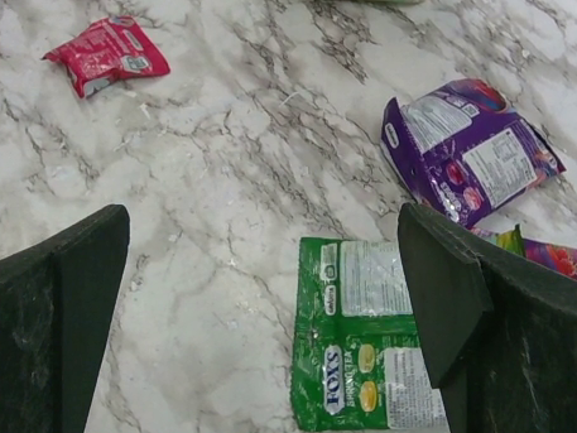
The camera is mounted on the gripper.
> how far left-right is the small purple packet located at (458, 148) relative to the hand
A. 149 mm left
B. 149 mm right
B. 149 mm right
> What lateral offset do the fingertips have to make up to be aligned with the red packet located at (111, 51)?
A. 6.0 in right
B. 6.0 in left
B. 6.0 in left
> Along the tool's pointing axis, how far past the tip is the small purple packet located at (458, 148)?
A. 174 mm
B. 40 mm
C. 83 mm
A. 174 mm
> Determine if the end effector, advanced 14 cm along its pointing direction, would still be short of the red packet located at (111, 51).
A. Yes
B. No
A. Yes
